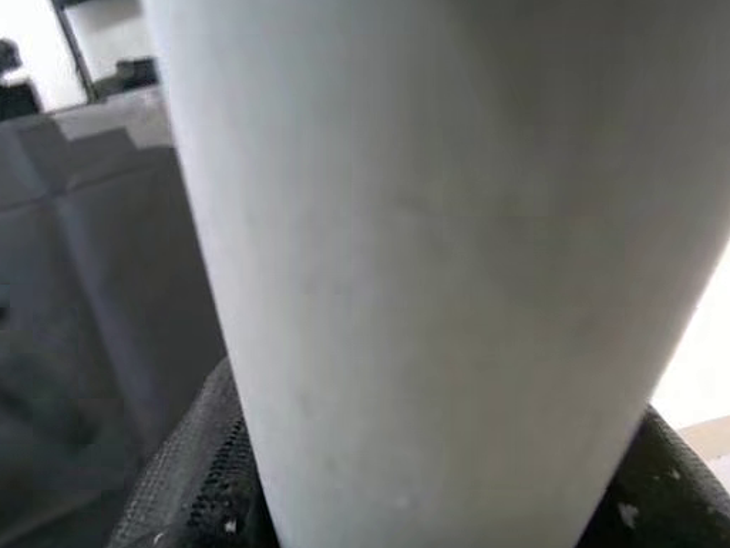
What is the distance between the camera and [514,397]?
5.3cm

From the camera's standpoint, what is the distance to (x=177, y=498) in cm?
5.9

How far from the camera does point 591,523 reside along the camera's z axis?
0.206 ft

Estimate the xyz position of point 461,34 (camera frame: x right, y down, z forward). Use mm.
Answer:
(6, -16, 38)

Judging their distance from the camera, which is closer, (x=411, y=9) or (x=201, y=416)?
(x=411, y=9)

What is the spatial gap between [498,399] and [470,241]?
0.017 meters

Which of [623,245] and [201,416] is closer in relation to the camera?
[623,245]

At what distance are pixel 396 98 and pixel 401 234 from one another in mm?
10

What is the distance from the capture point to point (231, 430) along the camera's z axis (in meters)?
0.065

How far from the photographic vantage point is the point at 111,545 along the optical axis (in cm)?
5.7

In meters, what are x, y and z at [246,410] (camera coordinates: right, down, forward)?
(-0.012, 0.013, 0.056)

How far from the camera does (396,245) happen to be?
0.046 meters

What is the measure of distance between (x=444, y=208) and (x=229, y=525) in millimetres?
39

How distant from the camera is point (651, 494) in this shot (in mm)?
61

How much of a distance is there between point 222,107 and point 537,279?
0.093 feet

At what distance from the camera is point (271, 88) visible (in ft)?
0.136

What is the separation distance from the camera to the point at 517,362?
0.051m

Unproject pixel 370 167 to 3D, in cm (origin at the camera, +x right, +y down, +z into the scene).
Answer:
(0.0, -0.8, 4.3)

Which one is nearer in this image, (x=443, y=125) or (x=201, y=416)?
(x=443, y=125)

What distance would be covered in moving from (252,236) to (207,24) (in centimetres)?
1.7
